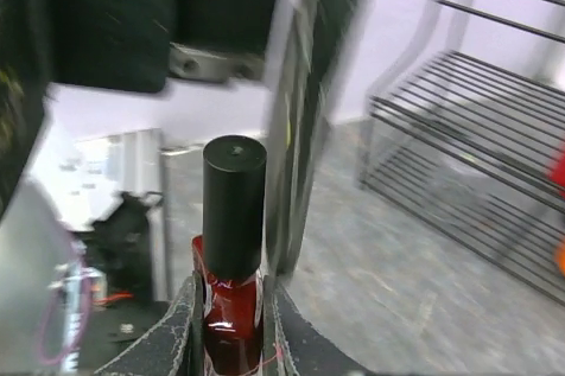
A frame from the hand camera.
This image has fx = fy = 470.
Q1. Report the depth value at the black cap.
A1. Maybe 10.3 centimetres.

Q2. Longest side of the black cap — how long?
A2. Probably 3.7 centimetres.

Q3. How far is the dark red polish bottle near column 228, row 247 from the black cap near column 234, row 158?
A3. It comes to 2.3 centimetres.

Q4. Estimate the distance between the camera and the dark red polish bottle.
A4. The dark red polish bottle sits about 11.4 centimetres away.

